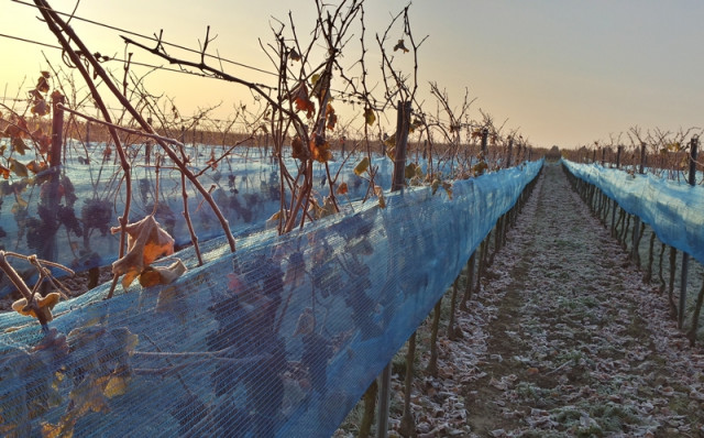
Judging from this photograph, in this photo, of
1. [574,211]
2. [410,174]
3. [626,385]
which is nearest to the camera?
[410,174]

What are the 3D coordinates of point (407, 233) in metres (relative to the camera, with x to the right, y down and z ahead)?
(0.29, 0.08, 2.88)

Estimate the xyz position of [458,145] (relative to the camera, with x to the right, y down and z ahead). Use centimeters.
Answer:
(121, -83, 619)

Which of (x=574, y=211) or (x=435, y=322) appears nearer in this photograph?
(x=435, y=322)

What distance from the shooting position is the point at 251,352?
1401 mm

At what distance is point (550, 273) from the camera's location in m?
8.00

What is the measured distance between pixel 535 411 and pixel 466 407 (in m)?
0.49

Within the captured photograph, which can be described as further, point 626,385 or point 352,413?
point 626,385

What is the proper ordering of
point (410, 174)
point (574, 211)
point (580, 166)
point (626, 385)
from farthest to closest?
point (580, 166) → point (574, 211) → point (626, 385) → point (410, 174)

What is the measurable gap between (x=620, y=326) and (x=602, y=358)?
100cm

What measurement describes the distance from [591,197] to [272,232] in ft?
55.5

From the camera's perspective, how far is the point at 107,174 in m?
5.19

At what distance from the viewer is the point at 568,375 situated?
4496 mm

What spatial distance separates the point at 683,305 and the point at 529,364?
2.01 meters

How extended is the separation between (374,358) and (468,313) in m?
3.85

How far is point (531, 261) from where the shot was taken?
8930 millimetres

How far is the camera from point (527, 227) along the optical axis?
1297 centimetres

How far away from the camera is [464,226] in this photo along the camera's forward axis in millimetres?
4562

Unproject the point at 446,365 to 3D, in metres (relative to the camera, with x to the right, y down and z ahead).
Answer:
(0.79, 1.23, 4.55)

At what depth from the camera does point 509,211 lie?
38.2ft

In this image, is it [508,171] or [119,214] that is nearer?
[119,214]

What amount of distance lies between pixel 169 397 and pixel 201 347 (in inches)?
5.3

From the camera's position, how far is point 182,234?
530 centimetres
